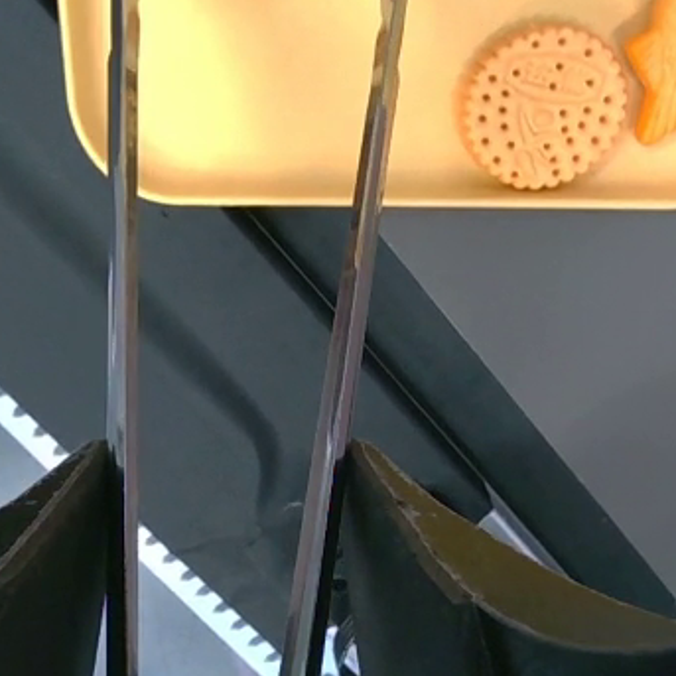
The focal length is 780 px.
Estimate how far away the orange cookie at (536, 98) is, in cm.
24.0
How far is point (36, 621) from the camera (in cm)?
8.7
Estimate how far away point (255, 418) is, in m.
0.294
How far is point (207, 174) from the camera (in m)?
0.261
